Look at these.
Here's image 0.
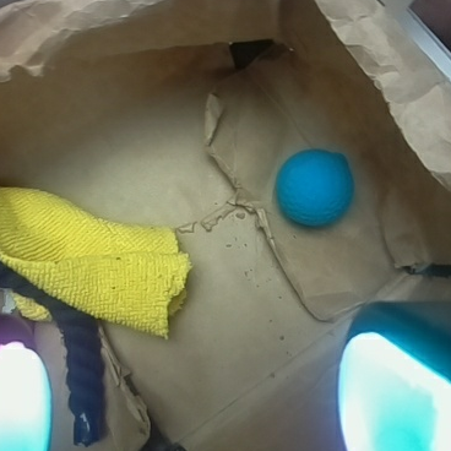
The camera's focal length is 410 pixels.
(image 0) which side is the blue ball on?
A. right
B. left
A
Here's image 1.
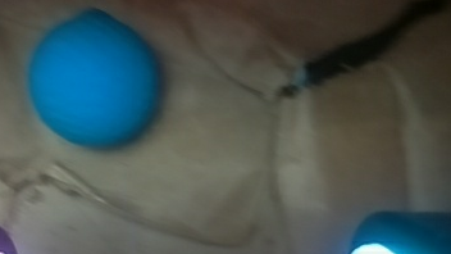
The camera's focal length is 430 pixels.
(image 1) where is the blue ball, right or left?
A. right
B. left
B
